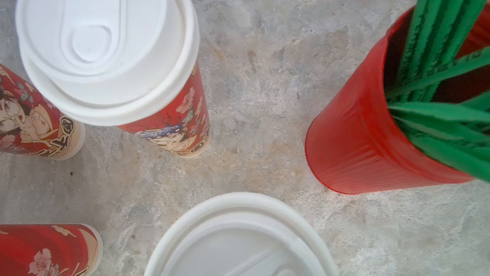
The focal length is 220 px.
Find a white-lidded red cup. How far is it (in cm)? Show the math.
Location: (109, 32)
Opposite edges: (23, 63), (196, 63)
Span in the image = 196 - 23 = 173 px
Real span ≈ 8.5 cm
Distance from the camera = focal length × real span / span in the image = 220 × 8.5 / 173 = 10.8 cm
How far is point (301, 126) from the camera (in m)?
0.284
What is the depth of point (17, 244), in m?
0.166
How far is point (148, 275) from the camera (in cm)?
9.3
